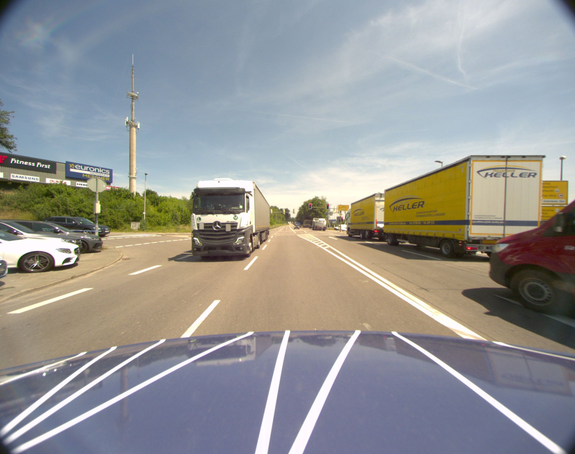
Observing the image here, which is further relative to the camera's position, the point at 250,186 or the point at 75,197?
the point at 75,197

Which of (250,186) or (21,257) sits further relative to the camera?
(250,186)

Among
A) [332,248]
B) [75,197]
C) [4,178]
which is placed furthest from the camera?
[4,178]

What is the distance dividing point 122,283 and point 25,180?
4999 centimetres

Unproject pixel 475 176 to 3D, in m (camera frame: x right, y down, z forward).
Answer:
(6.79, -1.81, 7.50)

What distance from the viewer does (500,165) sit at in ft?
24.2

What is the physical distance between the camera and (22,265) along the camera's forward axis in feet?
21.3

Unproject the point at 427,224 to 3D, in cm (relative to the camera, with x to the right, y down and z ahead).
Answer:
(685, -10, 1016)

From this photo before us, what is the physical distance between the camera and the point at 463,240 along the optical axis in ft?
26.2

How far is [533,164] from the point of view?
733cm

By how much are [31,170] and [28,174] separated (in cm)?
81

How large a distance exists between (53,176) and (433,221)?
5967 cm

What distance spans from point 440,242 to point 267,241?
14362mm

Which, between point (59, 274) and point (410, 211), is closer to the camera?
point (59, 274)

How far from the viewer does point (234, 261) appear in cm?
987

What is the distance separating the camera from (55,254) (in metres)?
6.94

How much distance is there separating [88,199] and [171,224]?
36.9ft

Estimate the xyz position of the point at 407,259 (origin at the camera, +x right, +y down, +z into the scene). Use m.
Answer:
(5.40, 1.46, 9.32)

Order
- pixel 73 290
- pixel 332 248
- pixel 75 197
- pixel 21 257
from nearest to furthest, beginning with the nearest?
1. pixel 73 290
2. pixel 21 257
3. pixel 332 248
4. pixel 75 197

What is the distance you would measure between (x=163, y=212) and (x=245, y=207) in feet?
123

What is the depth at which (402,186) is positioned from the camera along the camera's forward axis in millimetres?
12810

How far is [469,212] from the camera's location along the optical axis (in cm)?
773

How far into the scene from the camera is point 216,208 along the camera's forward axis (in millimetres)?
10242
